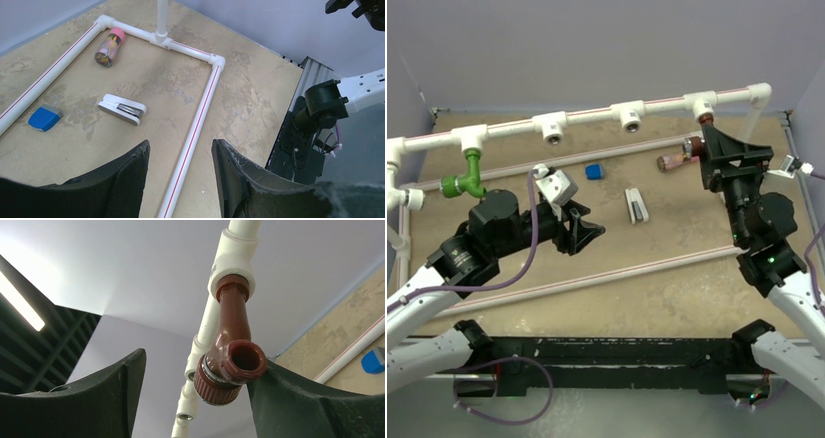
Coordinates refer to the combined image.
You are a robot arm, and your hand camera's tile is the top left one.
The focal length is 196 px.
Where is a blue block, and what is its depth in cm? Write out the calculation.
Location: (43, 118)
Edge pixels: (37, 109), (53, 125)
Size in pixels = sqrt((53 - 37)**2 + (125 - 109)**2) = 23 px
Physical size ~ 4.8 cm
Depth = focal length * physical size / size in pixels = 196 * 4.8 / 23 = 40.9 cm
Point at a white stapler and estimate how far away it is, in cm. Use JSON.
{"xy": [122, 109], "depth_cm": 43.9}
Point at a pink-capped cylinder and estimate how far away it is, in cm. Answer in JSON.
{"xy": [109, 45], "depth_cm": 50.8}
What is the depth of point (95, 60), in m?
0.50
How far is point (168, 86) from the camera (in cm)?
52.5
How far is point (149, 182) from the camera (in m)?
0.40
